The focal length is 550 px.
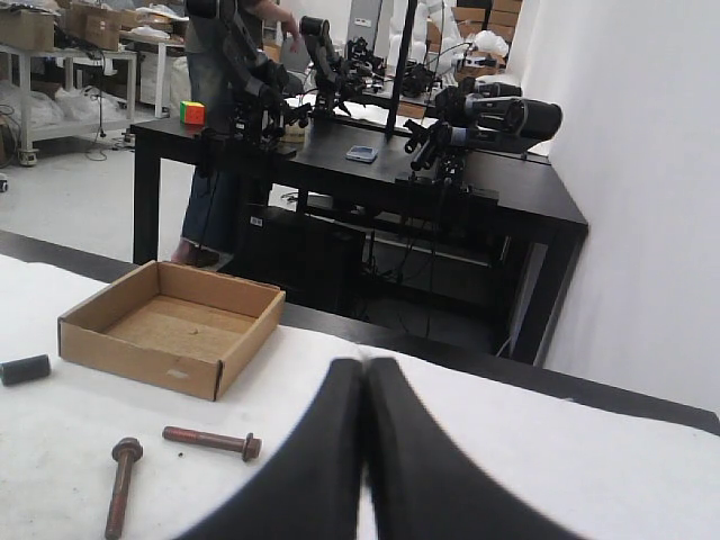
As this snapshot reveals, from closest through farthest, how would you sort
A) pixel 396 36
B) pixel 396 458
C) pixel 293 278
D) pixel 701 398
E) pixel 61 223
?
pixel 396 458 < pixel 701 398 < pixel 293 278 < pixel 61 223 < pixel 396 36

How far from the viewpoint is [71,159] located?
3.476 meters

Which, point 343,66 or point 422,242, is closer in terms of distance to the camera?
point 343,66

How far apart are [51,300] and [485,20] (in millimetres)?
5460

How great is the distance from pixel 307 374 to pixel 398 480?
1.529 feet

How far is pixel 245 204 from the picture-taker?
7.132ft

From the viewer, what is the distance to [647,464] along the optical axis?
484 millimetres

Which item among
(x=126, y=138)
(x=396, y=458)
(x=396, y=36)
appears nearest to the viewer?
(x=396, y=458)

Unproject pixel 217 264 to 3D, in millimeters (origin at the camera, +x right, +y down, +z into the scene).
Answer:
(-588, 87, 2272)

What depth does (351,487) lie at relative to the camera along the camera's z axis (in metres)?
0.074

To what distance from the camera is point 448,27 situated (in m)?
2.989

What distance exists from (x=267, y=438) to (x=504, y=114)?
0.878 metres

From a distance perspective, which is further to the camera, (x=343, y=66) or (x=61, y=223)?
(x=61, y=223)

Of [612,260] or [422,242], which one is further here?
[422,242]

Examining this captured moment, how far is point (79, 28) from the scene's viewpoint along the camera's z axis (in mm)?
3447

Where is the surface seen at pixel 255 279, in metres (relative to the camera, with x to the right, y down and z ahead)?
(-0.397, 0.136, 2.095)

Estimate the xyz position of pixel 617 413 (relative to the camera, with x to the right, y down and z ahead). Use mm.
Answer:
(256, 169, 555)

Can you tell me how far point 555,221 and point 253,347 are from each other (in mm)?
977

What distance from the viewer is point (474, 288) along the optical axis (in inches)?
99.84

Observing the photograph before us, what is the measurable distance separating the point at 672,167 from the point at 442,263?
191.1cm

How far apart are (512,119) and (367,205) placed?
0.446 meters

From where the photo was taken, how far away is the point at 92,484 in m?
0.369

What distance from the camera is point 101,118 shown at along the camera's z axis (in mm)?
3658
